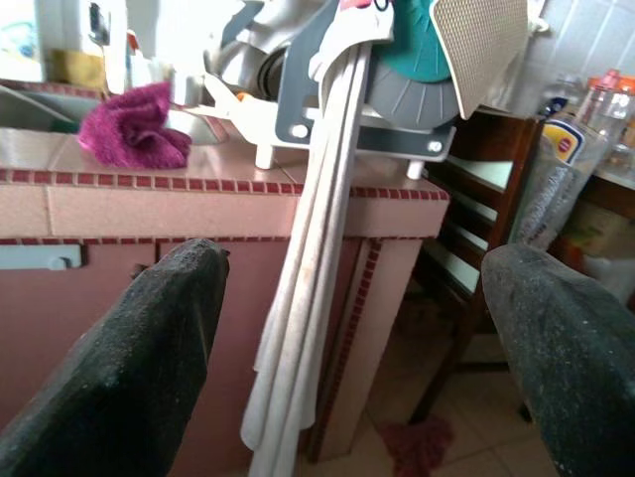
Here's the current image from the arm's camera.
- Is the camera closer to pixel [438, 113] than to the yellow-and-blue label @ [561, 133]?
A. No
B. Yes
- B
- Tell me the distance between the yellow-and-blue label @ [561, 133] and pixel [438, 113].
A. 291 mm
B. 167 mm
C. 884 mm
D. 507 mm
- D
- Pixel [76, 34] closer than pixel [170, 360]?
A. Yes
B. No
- B
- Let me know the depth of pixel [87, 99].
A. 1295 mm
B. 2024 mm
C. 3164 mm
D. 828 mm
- D
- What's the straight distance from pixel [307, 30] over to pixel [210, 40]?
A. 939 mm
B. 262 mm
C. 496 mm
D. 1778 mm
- C
